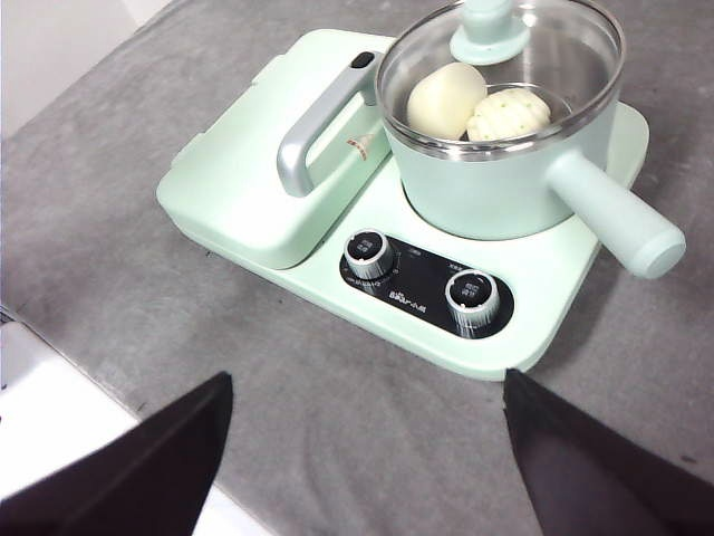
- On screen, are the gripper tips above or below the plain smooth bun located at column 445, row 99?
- Below.
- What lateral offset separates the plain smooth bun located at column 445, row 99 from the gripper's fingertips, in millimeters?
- 56 mm to the right.
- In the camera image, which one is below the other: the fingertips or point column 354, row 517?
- Point column 354, row 517.
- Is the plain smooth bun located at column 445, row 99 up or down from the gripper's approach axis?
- Up.
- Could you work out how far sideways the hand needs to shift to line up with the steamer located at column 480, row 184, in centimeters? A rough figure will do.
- 7 cm to the right.
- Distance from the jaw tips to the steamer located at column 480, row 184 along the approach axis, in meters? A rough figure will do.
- 0.20 m.
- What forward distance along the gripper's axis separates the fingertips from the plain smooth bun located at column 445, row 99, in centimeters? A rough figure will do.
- 27 cm.
